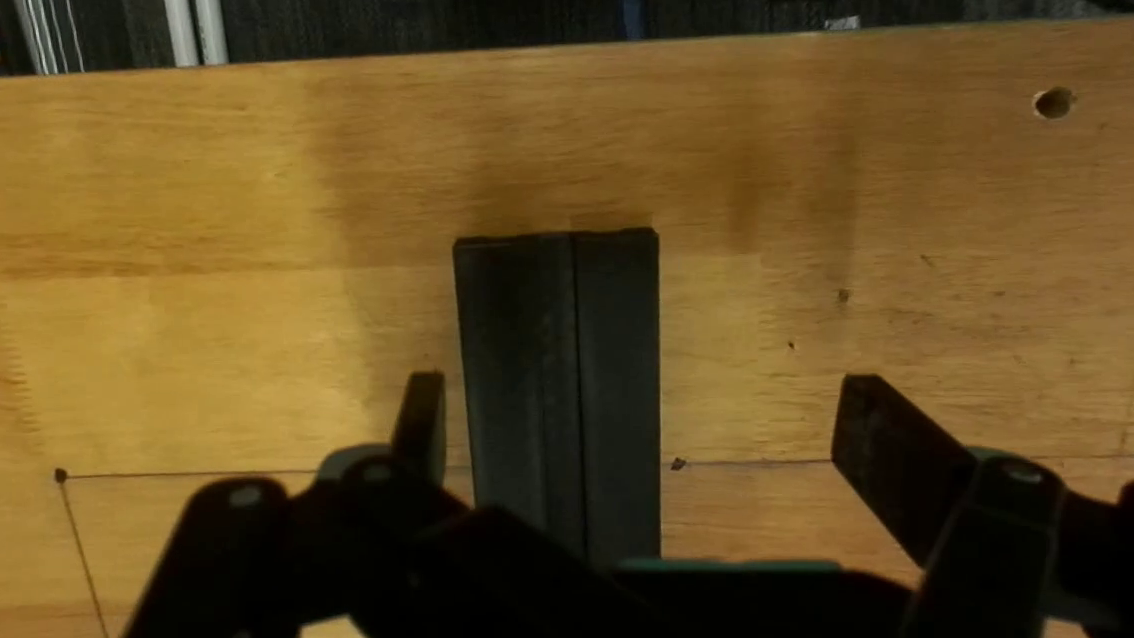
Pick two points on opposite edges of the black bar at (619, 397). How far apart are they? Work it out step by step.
True size ≈ 2.6 cm
Endpoints: (580, 399), (659, 396)
Apparent size = sqrt((659 - 580)^2 + (399 - 396)^2) = 79 px
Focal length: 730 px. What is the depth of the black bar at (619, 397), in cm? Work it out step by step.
Depth = focal length * true size / apparent size = 730 * 2.6 / 79 = 24.0 cm
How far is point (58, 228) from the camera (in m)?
0.254
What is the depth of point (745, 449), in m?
0.260
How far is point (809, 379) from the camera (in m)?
0.251
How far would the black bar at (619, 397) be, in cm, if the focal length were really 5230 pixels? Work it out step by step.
Depth = focal length * true size / apparent size = 5230 * 2.6 / 79 = 172.1 cm
